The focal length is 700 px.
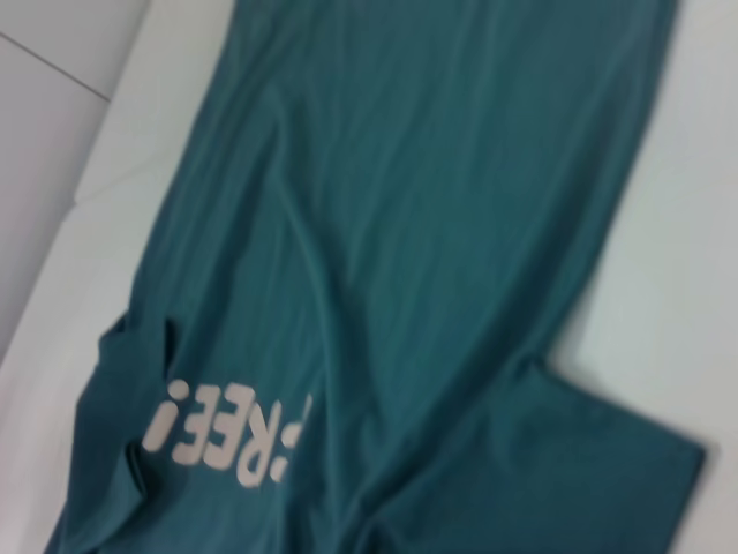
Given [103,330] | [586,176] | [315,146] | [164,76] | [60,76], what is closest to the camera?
[586,176]

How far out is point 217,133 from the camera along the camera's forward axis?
66.5cm

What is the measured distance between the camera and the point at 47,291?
0.867m

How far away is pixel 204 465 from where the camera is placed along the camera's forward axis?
1.470 ft

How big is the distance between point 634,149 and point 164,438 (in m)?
0.357

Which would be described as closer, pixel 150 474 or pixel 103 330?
pixel 150 474

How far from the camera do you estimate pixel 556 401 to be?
11.12 inches

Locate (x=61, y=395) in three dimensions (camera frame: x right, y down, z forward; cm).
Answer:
(-30.5, 11.2, 68.5)

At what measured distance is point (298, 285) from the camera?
0.457m

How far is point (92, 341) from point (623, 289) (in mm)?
551

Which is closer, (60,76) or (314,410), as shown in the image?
(314,410)

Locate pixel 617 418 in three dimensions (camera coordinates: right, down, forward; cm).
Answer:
(9.1, 5.2, 26.3)

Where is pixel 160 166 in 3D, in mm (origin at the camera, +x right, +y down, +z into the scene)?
(-230, -122, 752)

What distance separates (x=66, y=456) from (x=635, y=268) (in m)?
0.527

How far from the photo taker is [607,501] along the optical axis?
0.827 feet

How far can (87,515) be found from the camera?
20.03 inches

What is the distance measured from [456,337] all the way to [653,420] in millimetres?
104

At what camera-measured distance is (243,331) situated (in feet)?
1.583

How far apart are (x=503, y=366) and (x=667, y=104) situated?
13.4 cm

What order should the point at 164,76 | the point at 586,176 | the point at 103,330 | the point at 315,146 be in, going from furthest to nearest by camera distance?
1. the point at 164,76
2. the point at 103,330
3. the point at 315,146
4. the point at 586,176

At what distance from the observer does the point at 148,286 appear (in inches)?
24.77

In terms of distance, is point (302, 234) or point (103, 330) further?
point (103, 330)

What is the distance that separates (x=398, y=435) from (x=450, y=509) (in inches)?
1.90
